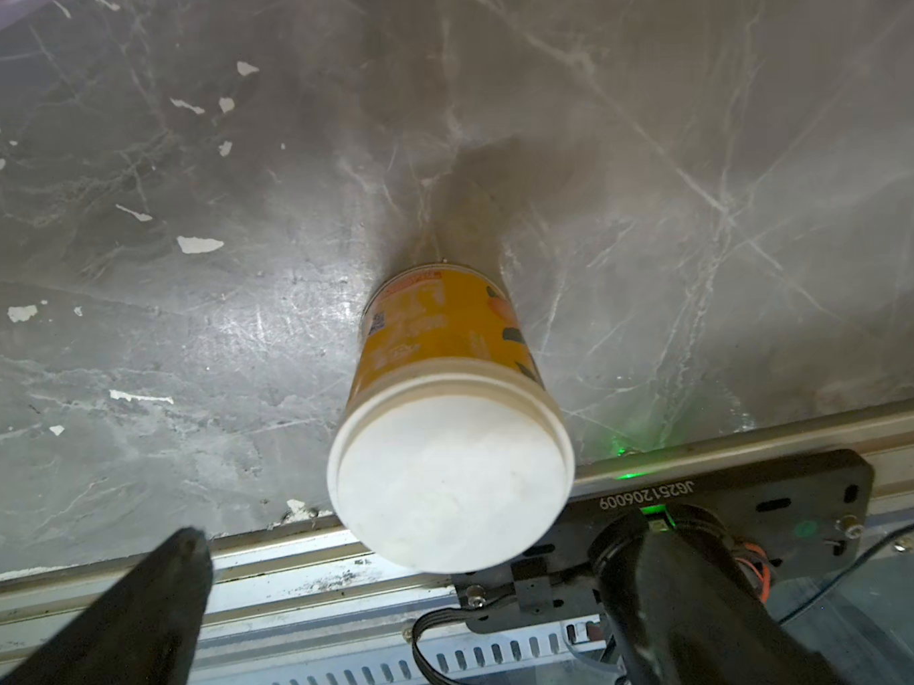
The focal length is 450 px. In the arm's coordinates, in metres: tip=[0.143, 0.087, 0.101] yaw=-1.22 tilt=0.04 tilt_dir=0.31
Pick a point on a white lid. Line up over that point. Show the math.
White lid: at (449, 468)
Where the gripper would land: (416, 461)
Error right in the picture ≈ 0.009 m
Error up in the picture ≈ -0.002 m
Picture right, in the arm's axes = (cos(yaw), sin(yaw)) = (cos(-1.22), sin(-1.22)) = (0.344, -0.939)
Picture up, in the arm's axes = (-sin(yaw), cos(yaw)) = (0.939, 0.344)
Move = error right × picture right + error up × picture up = 0.009 × (0.344, -0.939) + (-0.002) × (0.939, 0.344) = (0.001, -0.009) m
New position = tip + move = (0.143, 0.087) + (0.001, -0.009) = (0.144, 0.078) m
Length of the move = √(0.001² + (-0.009)²) = 0.009 m
Lined up to begin with (within 0.02 m)? 0.009 < 0.02, so yes
